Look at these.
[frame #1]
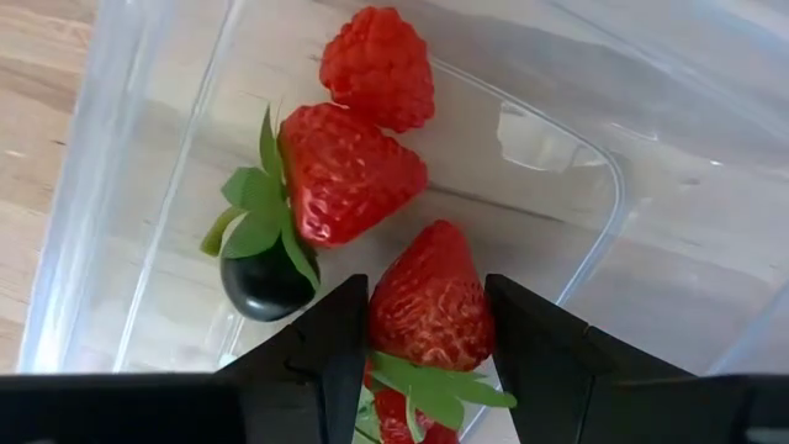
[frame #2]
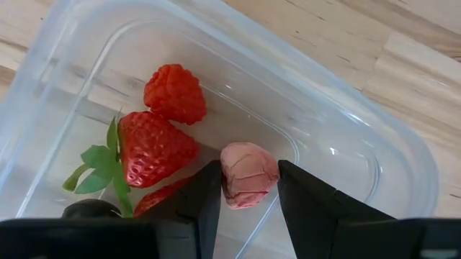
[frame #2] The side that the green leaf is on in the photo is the left.
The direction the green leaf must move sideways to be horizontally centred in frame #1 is right.
